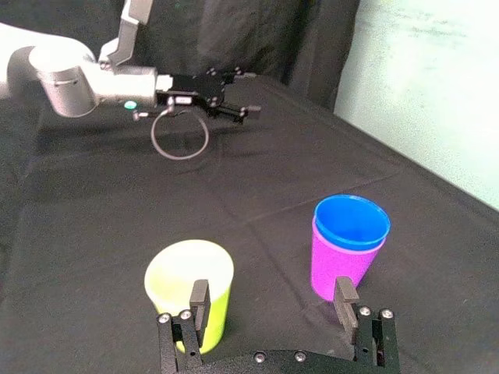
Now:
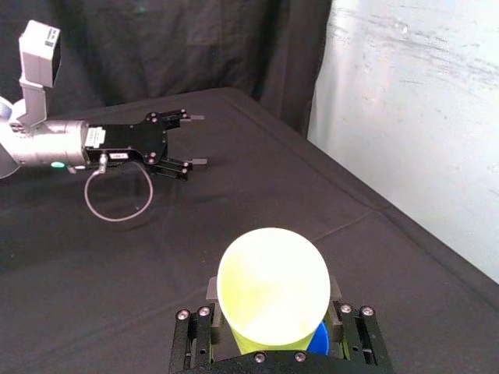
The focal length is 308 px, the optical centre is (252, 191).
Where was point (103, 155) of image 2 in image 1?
[170, 98]
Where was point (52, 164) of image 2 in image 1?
[126, 103]
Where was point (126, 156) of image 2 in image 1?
[190, 100]
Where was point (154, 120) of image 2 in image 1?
[213, 73]
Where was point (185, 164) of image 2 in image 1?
[242, 110]
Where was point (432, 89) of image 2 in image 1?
[454, 73]
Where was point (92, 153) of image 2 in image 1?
[161, 96]
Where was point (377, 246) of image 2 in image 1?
[409, 194]
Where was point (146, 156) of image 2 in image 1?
[209, 99]
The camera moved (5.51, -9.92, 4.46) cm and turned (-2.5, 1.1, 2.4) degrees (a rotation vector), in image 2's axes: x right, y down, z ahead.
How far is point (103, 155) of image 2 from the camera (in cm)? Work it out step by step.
Same point in image 1: (170, 98)
Lens distortion: small
Without the rotation = (170, 98) rotated by (2.5, -1.1, -2.4) degrees = (158, 86)
Disparity in y = 86 - 155 = -69 px
Pixels from centre = 86 - 191 = -105 px
Depth = (focal length * move down - pixels from centre * move ahead) / disparity = (308 * (-9.92) - (-105) * 4.46) / (-69) = (-3055.36 - (-468.3)) / (-69) = -2587.06 / (-69) = 37.5 cm
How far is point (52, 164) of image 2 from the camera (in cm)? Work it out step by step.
Same point in image 1: (126, 103)
Lens distortion: small
Without the rotation = (126, 103) rotated by (2.5, -1.1, -2.4) degrees = (113, 93)
Disparity in y = 93 - 164 = -71 px
Pixels from centre = 93 - 191 = -98 px
Depth = (focal length * move down - pixels from centre * move ahead) / disparity = (308 * (-9.92) - (-98) * 4.46) / (-71) = (-3055.36 - (-437.08)) / (-71) = -2618.28 / (-71) = 36.9 cm
